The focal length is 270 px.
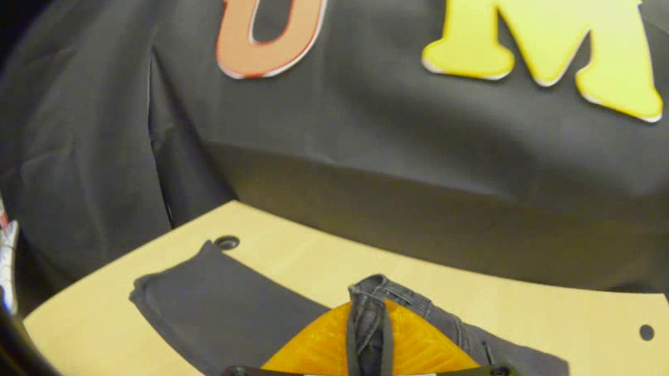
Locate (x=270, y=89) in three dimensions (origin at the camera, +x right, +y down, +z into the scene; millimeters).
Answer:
(-131, -221, 490)

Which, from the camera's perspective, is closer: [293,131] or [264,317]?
[264,317]

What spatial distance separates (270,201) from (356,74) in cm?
35.8

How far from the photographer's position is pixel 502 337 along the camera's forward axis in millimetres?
246

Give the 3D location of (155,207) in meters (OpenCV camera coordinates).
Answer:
(-0.535, 0.058, 0.659)

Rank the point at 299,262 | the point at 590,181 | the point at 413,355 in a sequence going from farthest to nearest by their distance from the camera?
the point at 299,262, the point at 590,181, the point at 413,355

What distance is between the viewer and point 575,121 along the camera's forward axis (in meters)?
0.244

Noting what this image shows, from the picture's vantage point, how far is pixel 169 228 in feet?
2.274

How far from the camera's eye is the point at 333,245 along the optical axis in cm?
47.9

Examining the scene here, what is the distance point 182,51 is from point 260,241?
0.560 m

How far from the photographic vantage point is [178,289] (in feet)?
1.074

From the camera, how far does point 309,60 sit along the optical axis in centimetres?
43.7

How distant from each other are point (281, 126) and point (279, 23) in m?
0.251

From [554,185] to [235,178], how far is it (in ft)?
2.125

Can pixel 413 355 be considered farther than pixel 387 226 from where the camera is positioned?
No

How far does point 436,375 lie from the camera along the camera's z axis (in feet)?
0.189

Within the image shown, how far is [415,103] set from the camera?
0.363 meters

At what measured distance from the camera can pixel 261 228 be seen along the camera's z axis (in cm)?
53.6

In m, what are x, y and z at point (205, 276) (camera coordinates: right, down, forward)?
(-0.208, 0.155, 0.366)

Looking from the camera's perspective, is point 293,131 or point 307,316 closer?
point 307,316

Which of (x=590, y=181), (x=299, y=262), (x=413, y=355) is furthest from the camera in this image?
(x=299, y=262)

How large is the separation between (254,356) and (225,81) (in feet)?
1.887

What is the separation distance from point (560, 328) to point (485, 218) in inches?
9.40
